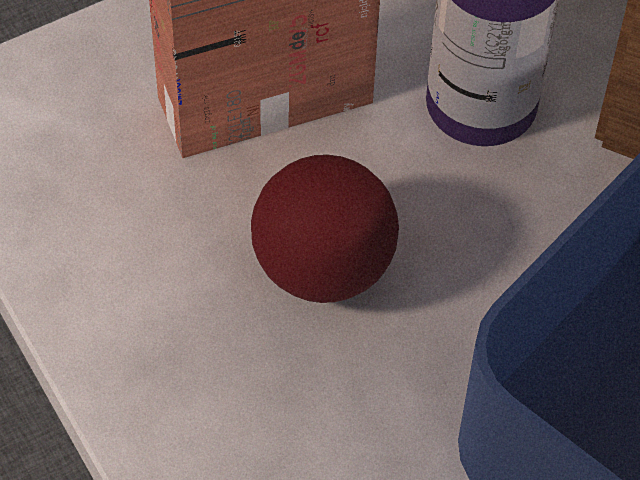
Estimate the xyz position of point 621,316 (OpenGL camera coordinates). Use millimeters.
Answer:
(138, -35, -872)

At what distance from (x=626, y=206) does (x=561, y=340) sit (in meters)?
0.071

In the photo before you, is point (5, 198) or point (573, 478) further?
point (5, 198)

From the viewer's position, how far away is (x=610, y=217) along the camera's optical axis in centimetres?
82.6

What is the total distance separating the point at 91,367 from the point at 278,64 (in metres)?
0.164

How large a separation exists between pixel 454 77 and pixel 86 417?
0.759 feet

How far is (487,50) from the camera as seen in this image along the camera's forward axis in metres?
0.862

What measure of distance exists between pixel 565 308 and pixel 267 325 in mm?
135

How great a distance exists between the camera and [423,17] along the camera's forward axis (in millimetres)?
967

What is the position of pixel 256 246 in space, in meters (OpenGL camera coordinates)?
(-0.028, -0.003, -0.847)

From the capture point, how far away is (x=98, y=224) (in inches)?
35.32

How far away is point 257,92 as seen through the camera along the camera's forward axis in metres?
0.894

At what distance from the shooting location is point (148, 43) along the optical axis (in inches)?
37.59

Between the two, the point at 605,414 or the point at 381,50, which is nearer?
the point at 605,414

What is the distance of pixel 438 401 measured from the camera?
85.1 cm

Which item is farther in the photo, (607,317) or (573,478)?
(607,317)

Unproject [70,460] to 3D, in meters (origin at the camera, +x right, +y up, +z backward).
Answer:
(-0.219, -0.193, -1.670)

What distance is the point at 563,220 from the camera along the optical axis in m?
0.903

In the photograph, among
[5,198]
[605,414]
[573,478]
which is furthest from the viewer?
[5,198]

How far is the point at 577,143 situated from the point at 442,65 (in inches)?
3.31

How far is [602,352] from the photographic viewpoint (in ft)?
2.828

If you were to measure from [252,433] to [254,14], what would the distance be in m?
0.185

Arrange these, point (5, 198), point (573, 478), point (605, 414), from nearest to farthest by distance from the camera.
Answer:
point (573, 478), point (605, 414), point (5, 198)
